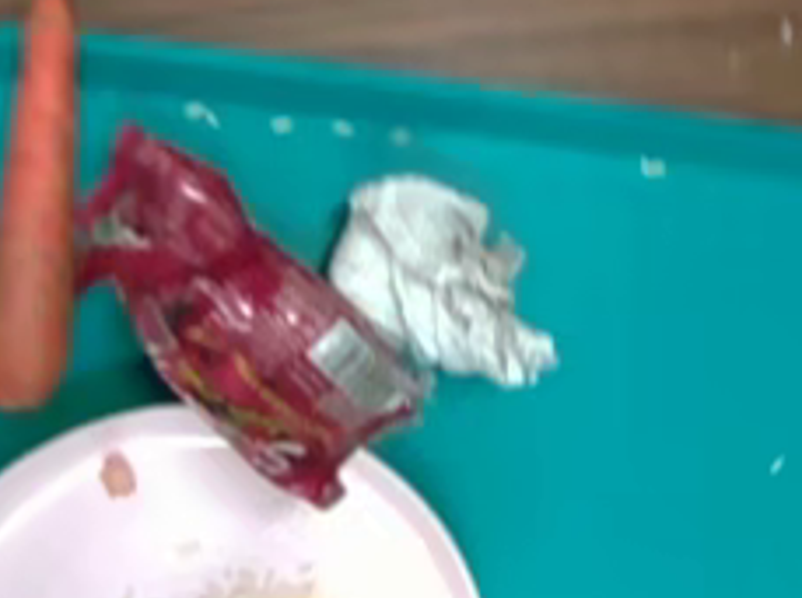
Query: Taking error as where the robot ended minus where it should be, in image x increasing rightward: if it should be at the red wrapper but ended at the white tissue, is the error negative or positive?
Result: positive
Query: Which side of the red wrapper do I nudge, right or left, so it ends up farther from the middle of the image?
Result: right
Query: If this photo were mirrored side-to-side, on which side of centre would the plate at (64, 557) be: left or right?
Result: right
